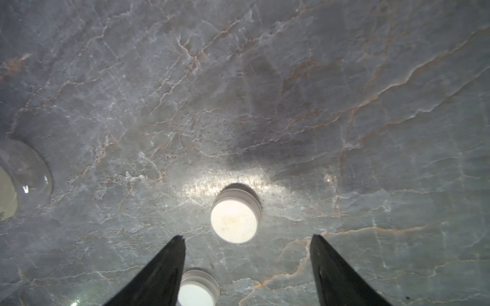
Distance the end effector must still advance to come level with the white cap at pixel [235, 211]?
approximately 32 mm
